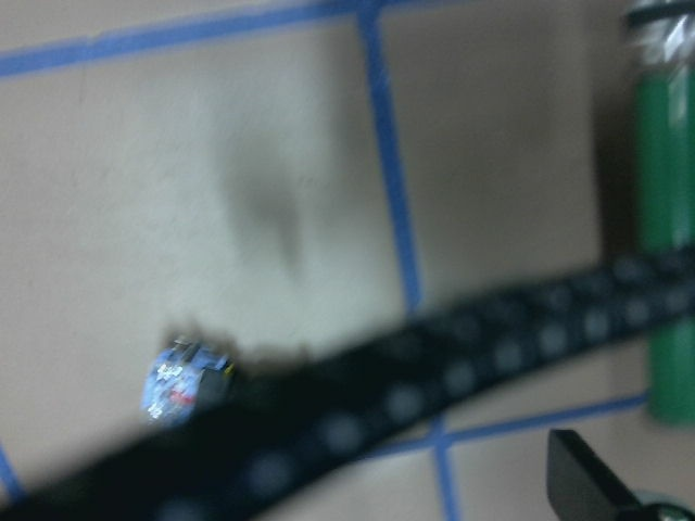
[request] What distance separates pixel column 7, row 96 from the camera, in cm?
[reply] 22.5
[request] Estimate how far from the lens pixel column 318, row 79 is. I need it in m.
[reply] 0.232
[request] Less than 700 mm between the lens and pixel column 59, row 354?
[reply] yes
